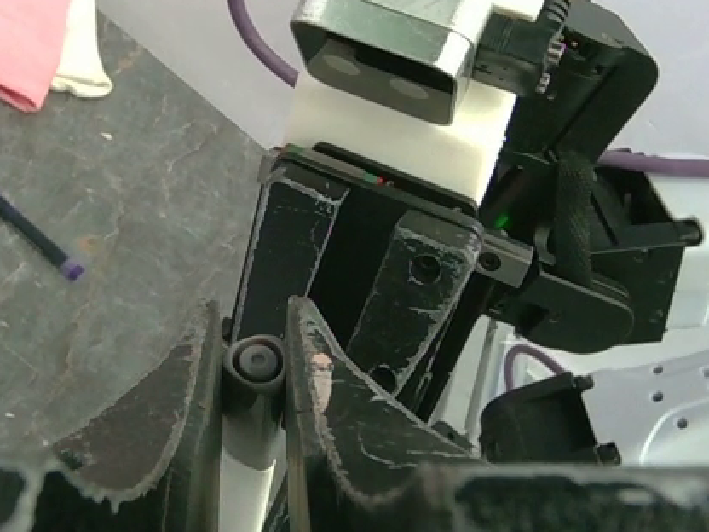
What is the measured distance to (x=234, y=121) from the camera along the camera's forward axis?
0.735 metres

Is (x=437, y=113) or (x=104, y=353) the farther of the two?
(x=104, y=353)

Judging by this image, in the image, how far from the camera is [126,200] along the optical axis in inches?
21.06

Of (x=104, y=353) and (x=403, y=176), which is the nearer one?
(x=403, y=176)

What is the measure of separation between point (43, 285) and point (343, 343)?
0.970ft

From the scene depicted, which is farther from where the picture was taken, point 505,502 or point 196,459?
point 196,459

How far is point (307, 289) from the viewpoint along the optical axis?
199 mm

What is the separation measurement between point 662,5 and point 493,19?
1.638 feet

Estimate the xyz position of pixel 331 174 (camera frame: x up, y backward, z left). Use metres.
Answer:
(0.025, -0.199, 0.007)

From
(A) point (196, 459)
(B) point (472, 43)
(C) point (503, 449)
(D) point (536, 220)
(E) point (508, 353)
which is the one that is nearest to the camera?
(A) point (196, 459)

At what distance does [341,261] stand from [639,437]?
0.265m

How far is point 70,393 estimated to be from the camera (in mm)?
407

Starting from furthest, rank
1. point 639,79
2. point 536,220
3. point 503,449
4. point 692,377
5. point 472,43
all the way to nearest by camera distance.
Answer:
1. point 503,449
2. point 692,377
3. point 536,220
4. point 639,79
5. point 472,43

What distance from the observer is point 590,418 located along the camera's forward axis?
1.395 feet

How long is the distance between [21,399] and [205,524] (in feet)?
1.122

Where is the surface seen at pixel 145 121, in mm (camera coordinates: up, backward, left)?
(124, -611, 180)

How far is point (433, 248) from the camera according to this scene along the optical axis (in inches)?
7.39

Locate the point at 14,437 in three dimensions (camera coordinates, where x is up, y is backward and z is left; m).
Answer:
(-0.089, -0.369, 0.177)

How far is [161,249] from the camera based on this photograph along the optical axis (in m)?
0.525

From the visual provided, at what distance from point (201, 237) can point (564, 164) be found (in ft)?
1.133

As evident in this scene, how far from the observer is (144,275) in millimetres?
500

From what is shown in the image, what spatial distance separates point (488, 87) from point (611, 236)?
0.410ft

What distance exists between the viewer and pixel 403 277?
7.55 inches
